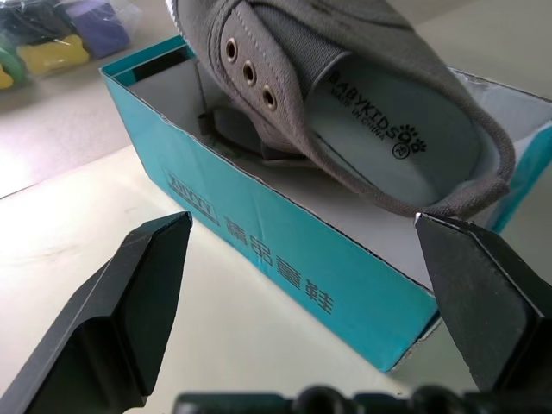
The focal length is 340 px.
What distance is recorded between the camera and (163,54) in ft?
0.728

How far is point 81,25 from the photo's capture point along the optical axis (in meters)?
0.387

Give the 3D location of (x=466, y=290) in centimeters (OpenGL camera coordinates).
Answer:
(4.4, -1.9, -7.7)

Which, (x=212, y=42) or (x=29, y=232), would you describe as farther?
(x=29, y=232)

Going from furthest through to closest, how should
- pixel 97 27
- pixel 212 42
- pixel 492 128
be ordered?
pixel 97 27 → pixel 212 42 → pixel 492 128

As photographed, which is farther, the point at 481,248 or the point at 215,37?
the point at 215,37

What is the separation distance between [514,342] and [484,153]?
7.8cm

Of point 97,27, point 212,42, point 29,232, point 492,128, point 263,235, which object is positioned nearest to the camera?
point 492,128

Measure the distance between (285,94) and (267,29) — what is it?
24 mm

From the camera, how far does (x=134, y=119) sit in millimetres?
204

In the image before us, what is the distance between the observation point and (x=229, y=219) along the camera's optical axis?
18.8cm

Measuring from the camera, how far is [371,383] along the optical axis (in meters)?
0.164

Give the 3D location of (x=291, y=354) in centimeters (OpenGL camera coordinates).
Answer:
(0.9, -7.6, -17.6)

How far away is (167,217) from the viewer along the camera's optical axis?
0.323ft

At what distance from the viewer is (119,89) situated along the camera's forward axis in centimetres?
19.3

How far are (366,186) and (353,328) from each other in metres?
0.071

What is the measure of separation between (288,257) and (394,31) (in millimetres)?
103

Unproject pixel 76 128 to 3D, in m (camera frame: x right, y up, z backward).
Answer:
(-0.191, 0.077, -0.323)

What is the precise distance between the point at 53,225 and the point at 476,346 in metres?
0.269

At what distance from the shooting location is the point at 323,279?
14.9cm

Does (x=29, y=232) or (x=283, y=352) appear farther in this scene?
(x=29, y=232)

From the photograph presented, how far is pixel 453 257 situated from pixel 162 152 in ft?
0.553

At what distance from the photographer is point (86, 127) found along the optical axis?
0.324 m
